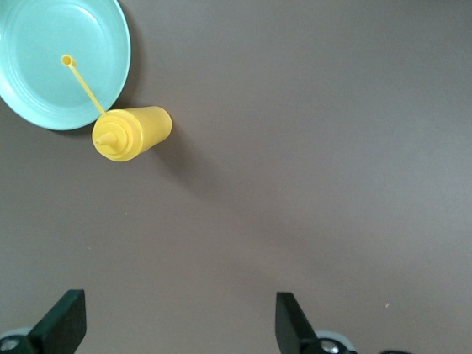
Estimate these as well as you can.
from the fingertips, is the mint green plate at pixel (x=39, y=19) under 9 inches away no
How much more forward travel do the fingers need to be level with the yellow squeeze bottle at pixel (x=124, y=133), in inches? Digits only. 5.1
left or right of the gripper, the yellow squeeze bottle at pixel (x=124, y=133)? left
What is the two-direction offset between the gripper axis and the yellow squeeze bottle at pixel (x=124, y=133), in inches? 2.3 left; 3.4 up
